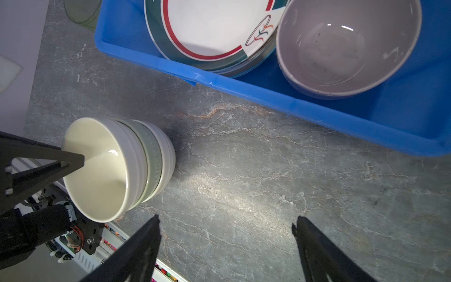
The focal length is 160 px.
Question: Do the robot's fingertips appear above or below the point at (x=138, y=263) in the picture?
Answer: Above.

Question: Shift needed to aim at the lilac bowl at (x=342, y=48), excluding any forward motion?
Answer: 138 mm right and 89 mm up.

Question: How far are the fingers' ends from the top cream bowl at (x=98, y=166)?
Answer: 232 mm.

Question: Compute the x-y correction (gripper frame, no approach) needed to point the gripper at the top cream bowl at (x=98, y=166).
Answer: 187 mm left and 53 mm down.

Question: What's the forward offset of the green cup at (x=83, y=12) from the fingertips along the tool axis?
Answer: 209 mm.

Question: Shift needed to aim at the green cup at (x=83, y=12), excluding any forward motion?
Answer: 198 mm left and 132 mm up.

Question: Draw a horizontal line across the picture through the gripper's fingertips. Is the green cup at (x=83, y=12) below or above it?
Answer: Above.

